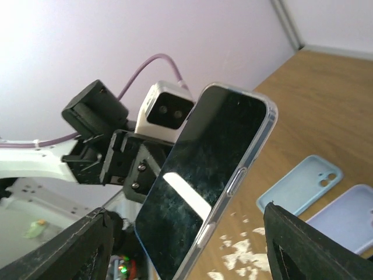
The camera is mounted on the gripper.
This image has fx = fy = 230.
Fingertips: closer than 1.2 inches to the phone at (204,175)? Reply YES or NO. NO
